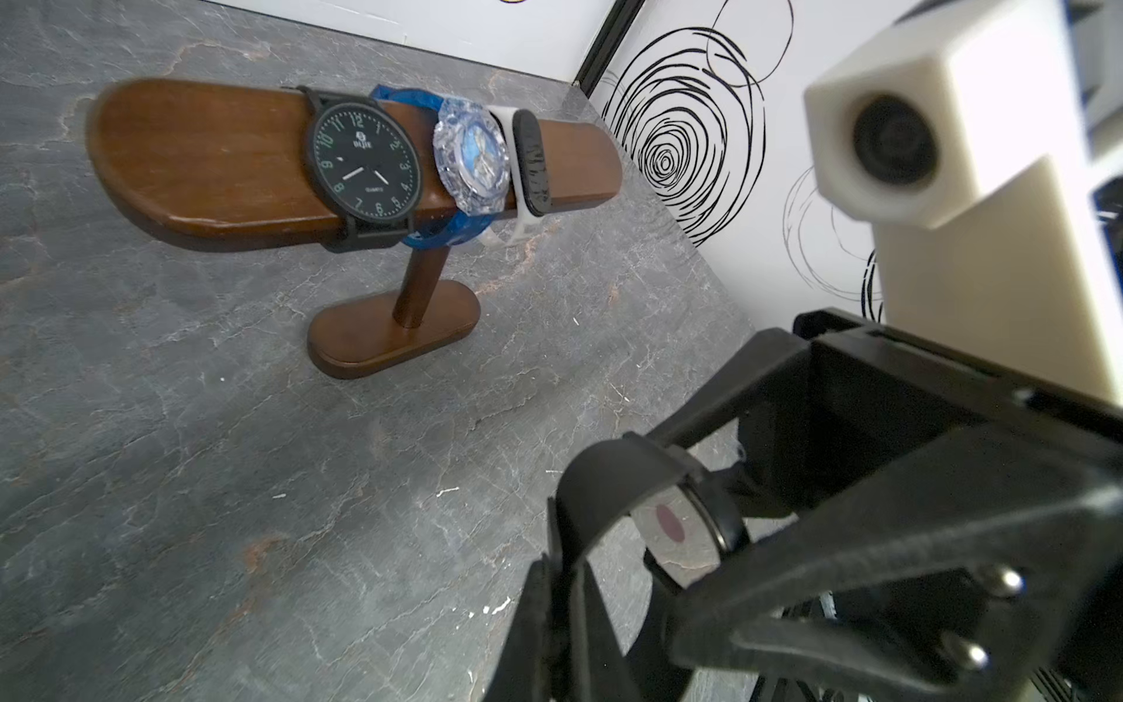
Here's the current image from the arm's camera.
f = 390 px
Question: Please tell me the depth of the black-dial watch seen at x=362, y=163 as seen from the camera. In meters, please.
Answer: Approximately 0.141 m.

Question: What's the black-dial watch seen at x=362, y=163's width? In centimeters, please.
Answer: Approximately 4.0 cm.

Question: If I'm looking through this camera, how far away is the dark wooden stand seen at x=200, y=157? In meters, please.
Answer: Approximately 0.117 m.

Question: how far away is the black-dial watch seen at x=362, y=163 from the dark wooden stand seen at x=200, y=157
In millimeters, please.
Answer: Approximately 45 mm.

